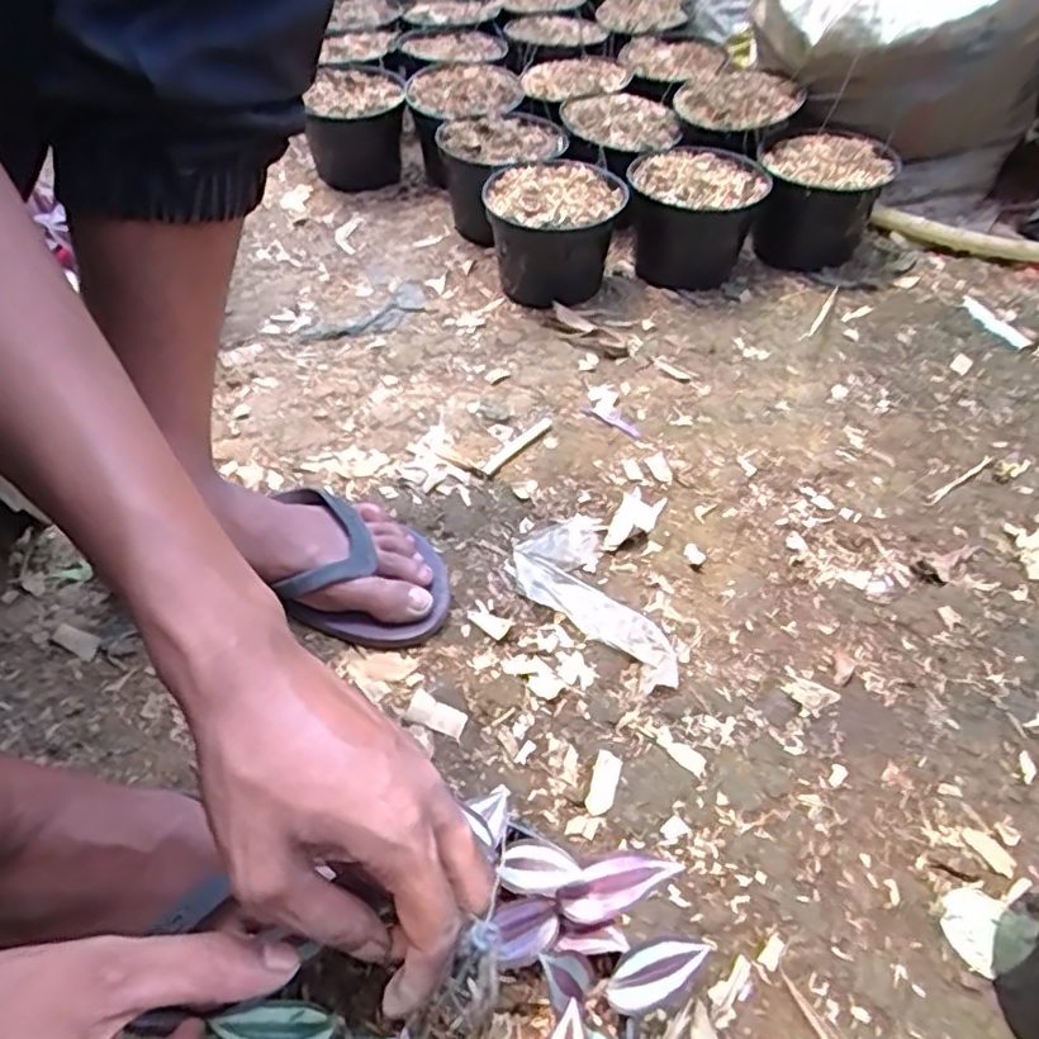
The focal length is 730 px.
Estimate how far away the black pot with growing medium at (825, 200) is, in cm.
83.7
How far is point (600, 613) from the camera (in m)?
0.554
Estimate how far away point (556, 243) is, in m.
0.753
